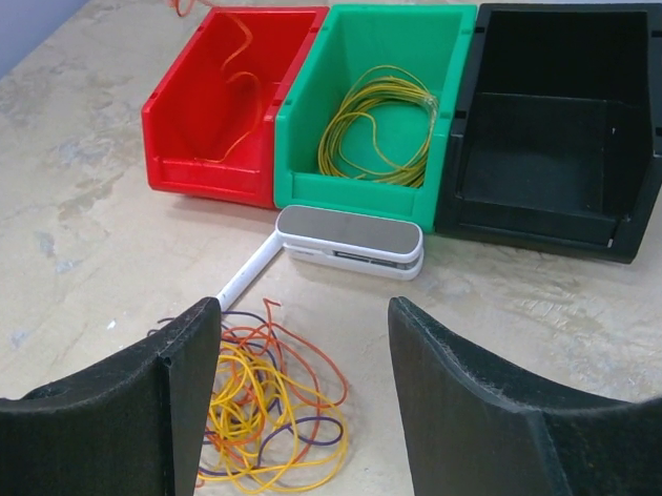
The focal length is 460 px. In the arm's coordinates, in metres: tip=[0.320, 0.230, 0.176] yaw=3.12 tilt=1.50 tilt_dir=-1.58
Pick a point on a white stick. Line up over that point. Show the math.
White stick: pixel (270, 247)
Where the gripper would land: (363, 430)
Gap right in the picture ≈ -0.061 m
Gap up in the picture ≈ 0.138 m
Picture right, in the arm's axes = (cos(yaw), sin(yaw)) = (cos(3.12), sin(3.12)) = (-1.000, 0.022)
Picture up, in the arm's axes = (-sin(yaw), cos(yaw)) = (-0.022, -1.000)
Move = gap right × picture right + gap up × picture up = -0.061 × (-1.000, 0.022) + 0.138 × (-0.022, -1.000) = (0.058, -0.139) m
Target = tip + move = (0.320, 0.230) + (0.058, -0.139) = (0.378, 0.091) m
Length of the move = √(0.058² + (-0.139)²) = 0.151 m
Lined up before the move (within 0.02 m)? 0.151 ≥ 0.02, so no
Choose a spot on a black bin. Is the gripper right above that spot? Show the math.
Black bin: pixel (560, 149)
Where the gripper would land: (363, 430)
Gap right in the picture ≈ 0.173 m
Gap up in the picture ≈ 0.202 m
Picture right, in the arm's axes = (cos(yaw), sin(yaw)) = (cos(3.12), sin(3.12)) = (-1.000, 0.022)
Picture up, in the arm's axes = (-sin(yaw), cos(yaw)) = (-0.022, -1.000)
Move = gap right × picture right + gap up × picture up = 0.173 × (-1.000, 0.022) + 0.202 × (-0.022, -1.000) = (-0.177, -0.198) m
Target = tip + move = (0.320, 0.230) + (-0.177, -0.198) = (0.143, 0.032) m
Length of the move = √((-0.177)² + (-0.198)²) = 0.266 m
Lined up (within 0.02 m)? 0.266 ≥ 0.02, so no
